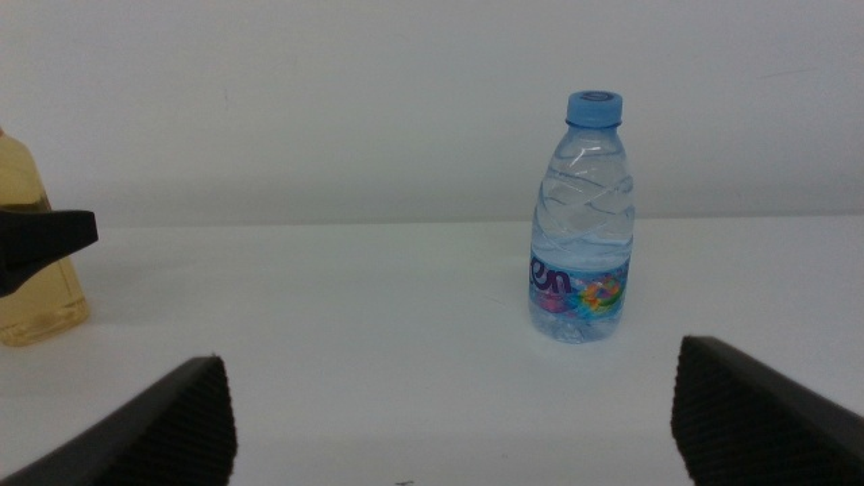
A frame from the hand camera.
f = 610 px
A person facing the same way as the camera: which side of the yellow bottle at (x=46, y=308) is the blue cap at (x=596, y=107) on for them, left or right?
right
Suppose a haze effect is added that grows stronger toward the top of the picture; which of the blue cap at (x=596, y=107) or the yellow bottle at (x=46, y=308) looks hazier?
the blue cap
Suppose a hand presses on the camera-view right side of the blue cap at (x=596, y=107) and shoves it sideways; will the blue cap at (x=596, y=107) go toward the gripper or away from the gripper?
toward the gripper
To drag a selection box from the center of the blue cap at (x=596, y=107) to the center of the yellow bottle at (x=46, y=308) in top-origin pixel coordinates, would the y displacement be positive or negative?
positive
